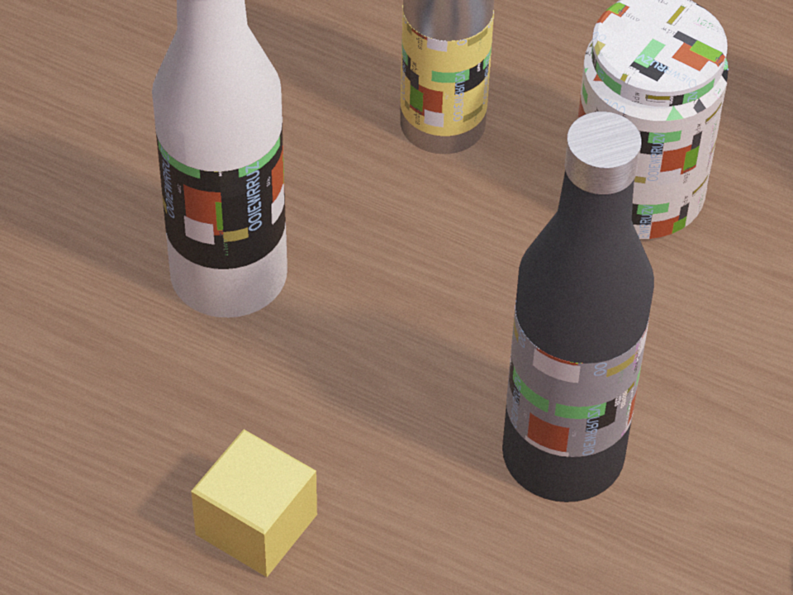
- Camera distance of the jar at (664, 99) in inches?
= 45.1
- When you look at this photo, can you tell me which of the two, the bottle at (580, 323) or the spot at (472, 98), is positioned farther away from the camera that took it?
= spot at (472, 98)
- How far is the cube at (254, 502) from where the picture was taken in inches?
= 42.8
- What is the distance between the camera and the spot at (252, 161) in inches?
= 43.8
